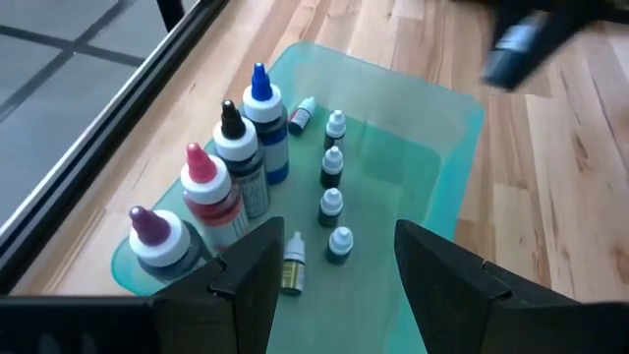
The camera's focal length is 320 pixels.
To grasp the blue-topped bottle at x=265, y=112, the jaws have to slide left.
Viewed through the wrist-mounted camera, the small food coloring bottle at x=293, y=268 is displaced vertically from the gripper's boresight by nine centimetres down.
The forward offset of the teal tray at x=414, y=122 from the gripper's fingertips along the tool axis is twenty-three centimetres.
